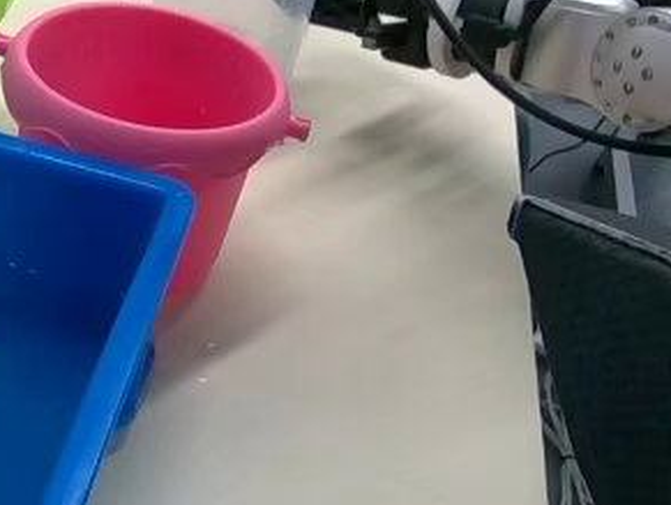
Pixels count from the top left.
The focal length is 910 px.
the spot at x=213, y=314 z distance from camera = 0.39 meters
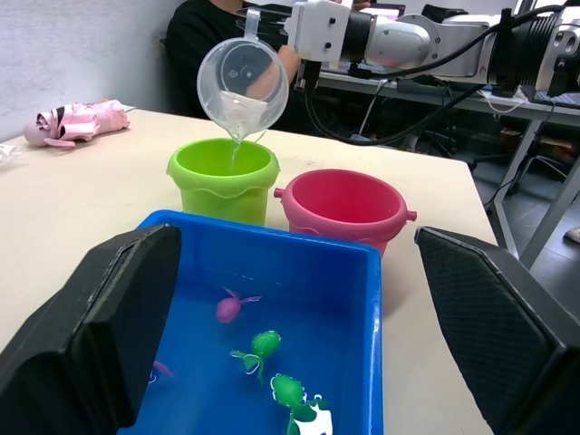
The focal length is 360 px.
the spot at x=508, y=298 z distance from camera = 0.06 meters
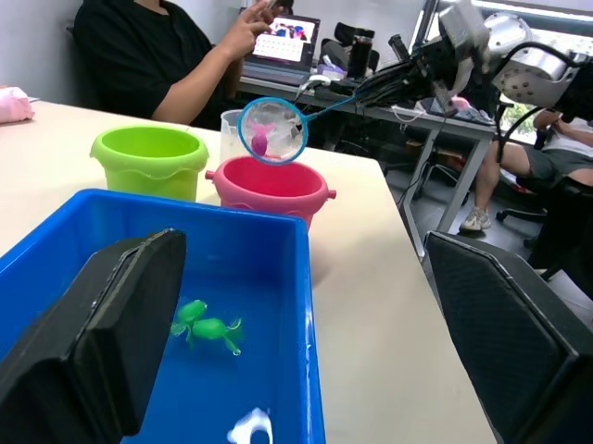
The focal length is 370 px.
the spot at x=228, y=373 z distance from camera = 0.25 meters
